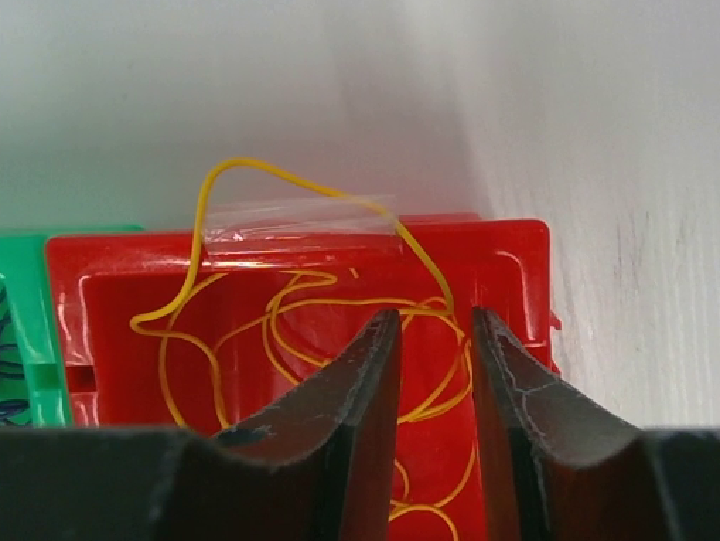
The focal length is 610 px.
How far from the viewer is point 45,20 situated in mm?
219

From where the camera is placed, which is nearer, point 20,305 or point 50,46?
point 20,305

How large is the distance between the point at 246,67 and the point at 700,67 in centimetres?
16.0

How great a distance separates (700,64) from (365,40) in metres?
0.12

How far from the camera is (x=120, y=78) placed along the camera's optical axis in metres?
0.22

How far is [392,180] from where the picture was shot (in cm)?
22.0

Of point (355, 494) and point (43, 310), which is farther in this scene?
point (43, 310)

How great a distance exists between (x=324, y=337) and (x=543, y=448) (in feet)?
0.55

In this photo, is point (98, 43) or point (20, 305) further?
point (98, 43)

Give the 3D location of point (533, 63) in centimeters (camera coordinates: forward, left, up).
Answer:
(20.6, -6.1, 7.3)

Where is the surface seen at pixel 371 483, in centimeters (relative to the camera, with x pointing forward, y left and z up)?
(8.8, -0.2, -3.0)

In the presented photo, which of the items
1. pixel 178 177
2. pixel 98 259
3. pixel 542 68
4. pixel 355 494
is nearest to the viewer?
pixel 355 494

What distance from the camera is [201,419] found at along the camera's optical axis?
0.682ft

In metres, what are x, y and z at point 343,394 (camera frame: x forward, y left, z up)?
(0.093, 0.002, -0.018)

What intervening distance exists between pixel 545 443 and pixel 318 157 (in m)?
0.17

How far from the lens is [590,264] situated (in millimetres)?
220

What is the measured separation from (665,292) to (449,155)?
0.10 meters

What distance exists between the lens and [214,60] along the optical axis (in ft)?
0.71

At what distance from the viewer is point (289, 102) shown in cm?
21.7

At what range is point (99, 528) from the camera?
3.4cm

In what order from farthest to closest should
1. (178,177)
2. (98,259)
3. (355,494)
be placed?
(178,177) > (98,259) > (355,494)

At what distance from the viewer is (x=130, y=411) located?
0.17m
